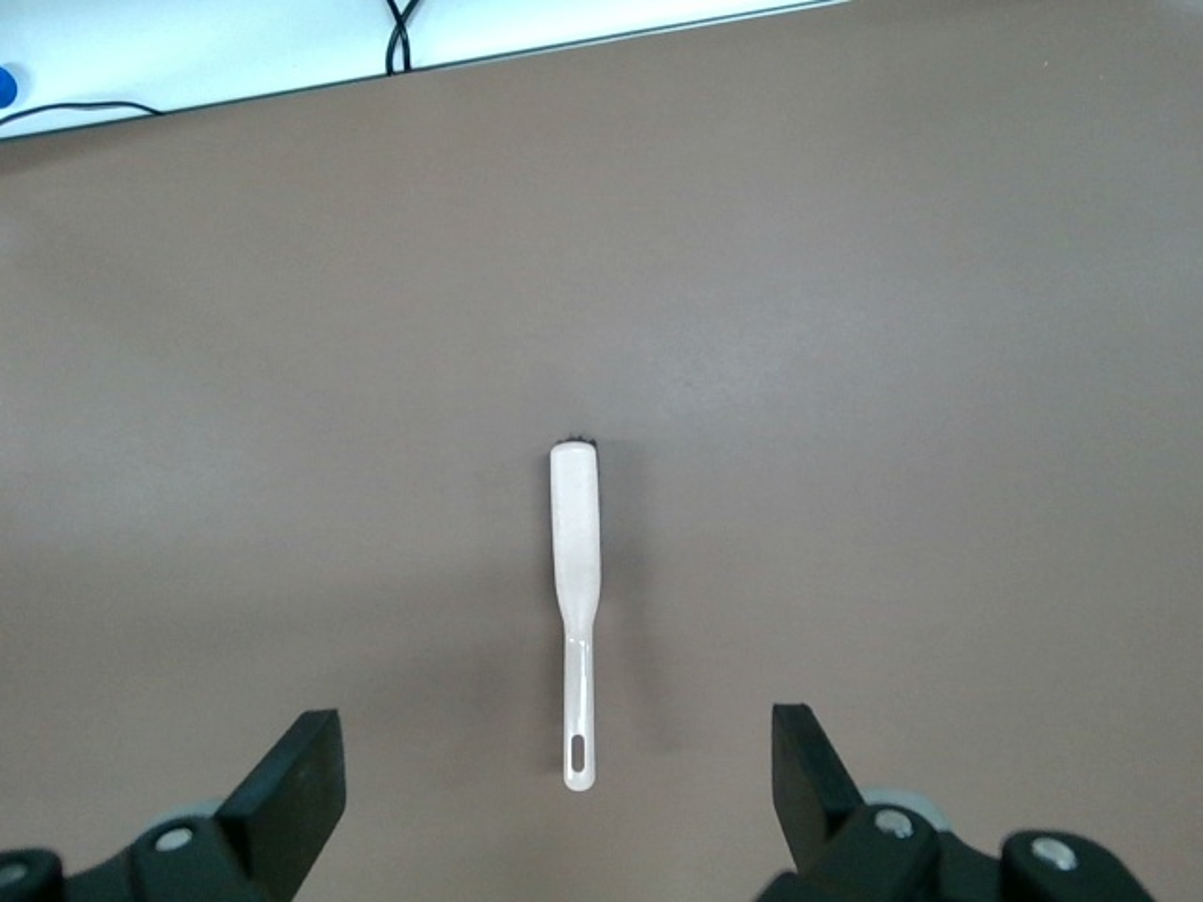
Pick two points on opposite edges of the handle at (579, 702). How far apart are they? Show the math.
True span ≈ 11.2 cm
Opposite edges: (579, 637), (579, 790)
Span in pixels = 790 − 637 = 153 px
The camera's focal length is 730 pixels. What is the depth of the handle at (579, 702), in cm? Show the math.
Depth = focal length × true span / span in pixels = 730 × 11.2 / 153 = 53.4 cm
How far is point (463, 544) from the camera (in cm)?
64.7
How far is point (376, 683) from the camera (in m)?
0.65
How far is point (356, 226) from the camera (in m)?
0.65
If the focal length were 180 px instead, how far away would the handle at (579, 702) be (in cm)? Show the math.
Depth = focal length × true span / span in pixels = 180 × 11.2 / 153 = 13.2 cm
